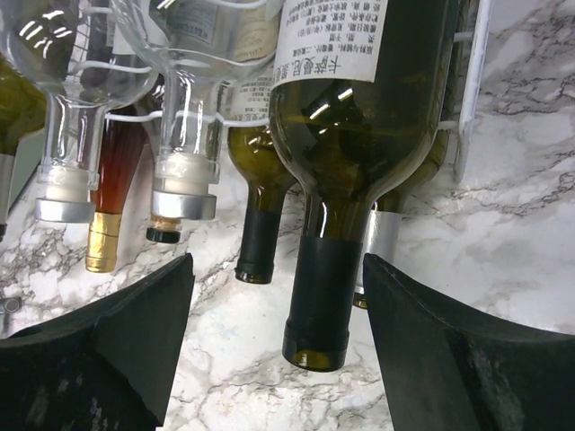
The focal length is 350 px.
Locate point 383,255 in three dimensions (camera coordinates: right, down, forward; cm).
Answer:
(6.3, 2.5, 23.8)

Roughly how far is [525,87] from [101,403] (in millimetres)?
310

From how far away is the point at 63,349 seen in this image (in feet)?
0.217

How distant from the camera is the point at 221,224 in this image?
351 millimetres

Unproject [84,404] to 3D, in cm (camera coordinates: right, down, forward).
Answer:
(-4.3, 3.9, 7.3)

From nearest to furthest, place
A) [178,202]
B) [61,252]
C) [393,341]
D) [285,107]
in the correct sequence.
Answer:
[393,341], [285,107], [178,202], [61,252]

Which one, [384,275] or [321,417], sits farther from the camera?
[321,417]

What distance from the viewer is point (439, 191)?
0.275 meters

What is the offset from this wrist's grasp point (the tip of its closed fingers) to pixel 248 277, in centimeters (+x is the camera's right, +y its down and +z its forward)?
(-2.6, 2.6, 12.0)

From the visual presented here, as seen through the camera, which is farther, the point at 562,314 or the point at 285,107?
the point at 562,314

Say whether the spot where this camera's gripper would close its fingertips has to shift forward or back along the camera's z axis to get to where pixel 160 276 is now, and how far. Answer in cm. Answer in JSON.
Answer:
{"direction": "back", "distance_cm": 3.1}

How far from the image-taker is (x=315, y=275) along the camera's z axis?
0.493 ft

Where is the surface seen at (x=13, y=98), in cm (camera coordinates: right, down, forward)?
(-19.5, -8.5, 24.6)

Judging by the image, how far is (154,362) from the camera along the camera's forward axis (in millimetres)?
108

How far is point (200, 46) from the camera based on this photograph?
17.3 centimetres

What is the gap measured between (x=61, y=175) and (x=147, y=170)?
183 millimetres

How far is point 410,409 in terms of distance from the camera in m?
0.091

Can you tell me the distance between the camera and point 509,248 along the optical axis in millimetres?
254

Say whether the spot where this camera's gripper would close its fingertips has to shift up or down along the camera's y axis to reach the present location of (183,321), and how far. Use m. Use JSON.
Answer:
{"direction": "down", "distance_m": 0.021}

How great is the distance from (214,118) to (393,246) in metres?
0.143

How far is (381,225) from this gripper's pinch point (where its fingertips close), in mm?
112

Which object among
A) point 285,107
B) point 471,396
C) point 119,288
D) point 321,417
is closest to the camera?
point 471,396

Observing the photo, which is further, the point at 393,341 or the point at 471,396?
the point at 393,341

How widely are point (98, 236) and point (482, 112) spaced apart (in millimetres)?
364

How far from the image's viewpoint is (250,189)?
27.9 centimetres

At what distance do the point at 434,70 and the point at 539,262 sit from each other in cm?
18.8

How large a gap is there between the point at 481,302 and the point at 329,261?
0.173 meters
